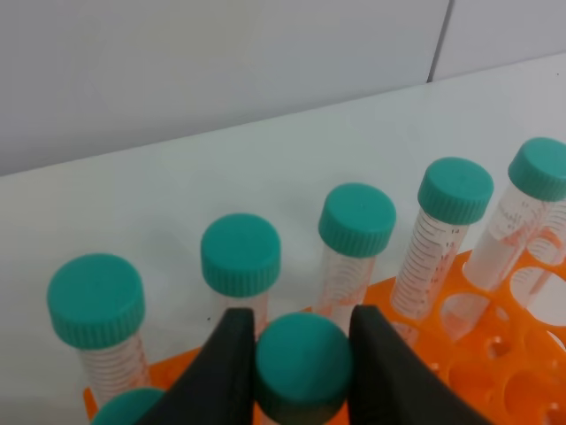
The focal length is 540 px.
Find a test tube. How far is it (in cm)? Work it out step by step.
Location: (302, 363)
Endpoints: (256, 368), (351, 368)
Size in pixels = 351 - 256 = 95 px
Physical size ≈ 1.8 cm
Distance from the camera = focal length * physical size / size in pixels = 540 * 1.8 / 95 = 10.2 cm
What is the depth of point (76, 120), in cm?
35.6
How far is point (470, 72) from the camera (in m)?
0.51
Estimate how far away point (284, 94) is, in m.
0.42
